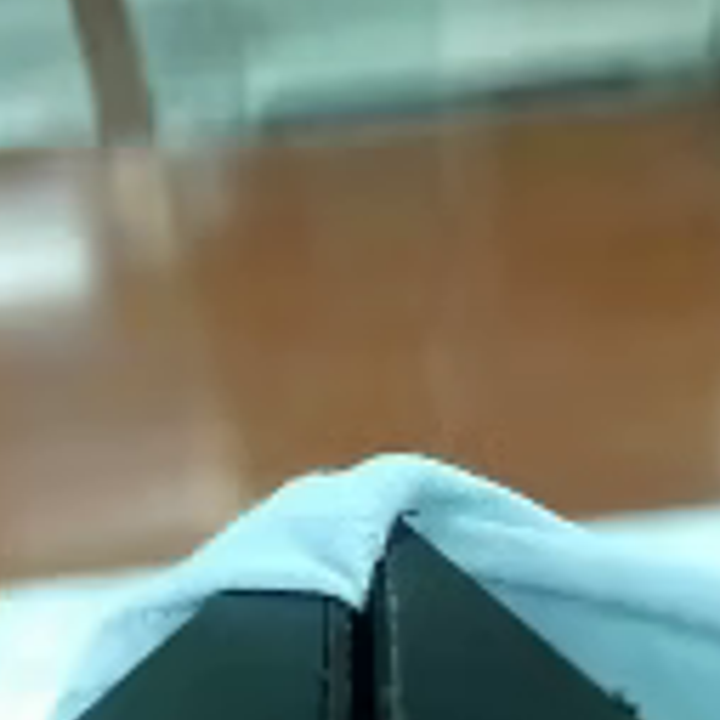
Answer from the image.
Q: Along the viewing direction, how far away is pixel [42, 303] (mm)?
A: 1261 mm
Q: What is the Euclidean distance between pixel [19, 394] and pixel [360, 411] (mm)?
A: 296 mm
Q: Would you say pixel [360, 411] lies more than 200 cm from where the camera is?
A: no
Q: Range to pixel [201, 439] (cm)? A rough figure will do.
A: 107 cm
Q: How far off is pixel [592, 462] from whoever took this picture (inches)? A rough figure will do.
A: 39 in
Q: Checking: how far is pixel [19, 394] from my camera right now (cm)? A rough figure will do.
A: 115 cm
